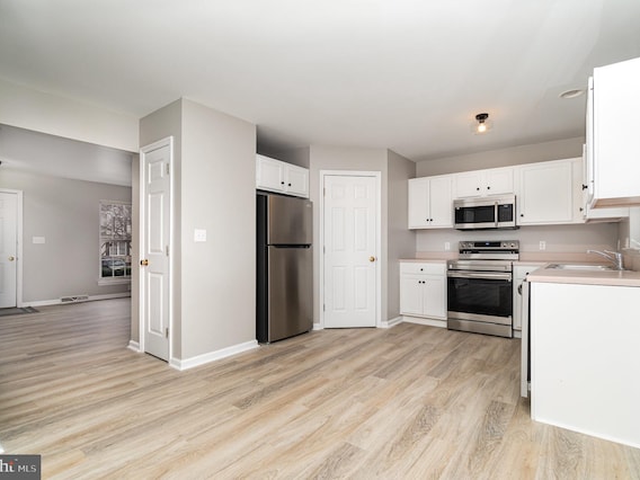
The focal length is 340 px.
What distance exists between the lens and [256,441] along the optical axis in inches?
74.7

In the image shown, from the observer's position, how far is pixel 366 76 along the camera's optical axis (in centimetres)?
263

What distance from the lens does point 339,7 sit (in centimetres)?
188

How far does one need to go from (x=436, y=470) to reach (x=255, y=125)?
333cm

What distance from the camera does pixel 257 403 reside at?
2335 millimetres

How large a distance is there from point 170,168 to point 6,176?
189 inches

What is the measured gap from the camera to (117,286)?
7.30 metres

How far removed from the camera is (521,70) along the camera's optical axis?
8.30ft

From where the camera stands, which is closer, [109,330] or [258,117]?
[258,117]

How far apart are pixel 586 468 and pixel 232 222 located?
3083 millimetres

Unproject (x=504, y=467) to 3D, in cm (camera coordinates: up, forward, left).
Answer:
(-109, 165, -89)

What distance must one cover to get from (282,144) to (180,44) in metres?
2.22

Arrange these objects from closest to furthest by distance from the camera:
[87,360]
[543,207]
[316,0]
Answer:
[316,0] < [87,360] < [543,207]

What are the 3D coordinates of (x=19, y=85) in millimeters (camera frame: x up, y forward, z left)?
(1240, 2781, 2402)

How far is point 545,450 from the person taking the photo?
178 centimetres

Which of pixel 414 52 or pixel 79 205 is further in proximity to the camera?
pixel 79 205

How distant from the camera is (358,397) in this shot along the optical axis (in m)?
2.43

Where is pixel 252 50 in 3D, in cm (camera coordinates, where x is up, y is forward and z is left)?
(127, 230, 45)

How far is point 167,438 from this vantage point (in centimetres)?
193

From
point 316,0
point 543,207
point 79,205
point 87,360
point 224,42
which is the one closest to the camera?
point 316,0

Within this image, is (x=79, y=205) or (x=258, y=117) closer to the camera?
(x=258, y=117)

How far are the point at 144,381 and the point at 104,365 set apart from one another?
2.16 feet

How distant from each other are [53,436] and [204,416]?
806 mm
